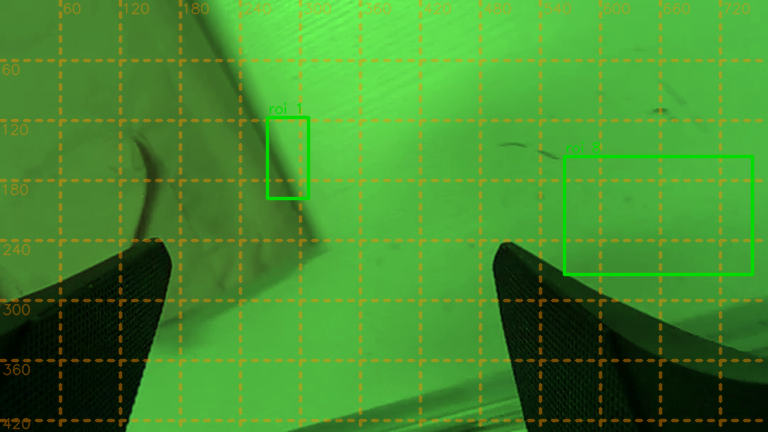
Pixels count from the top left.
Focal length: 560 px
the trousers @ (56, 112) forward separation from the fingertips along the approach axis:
0.18 m
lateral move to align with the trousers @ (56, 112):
Left by 0.18 m
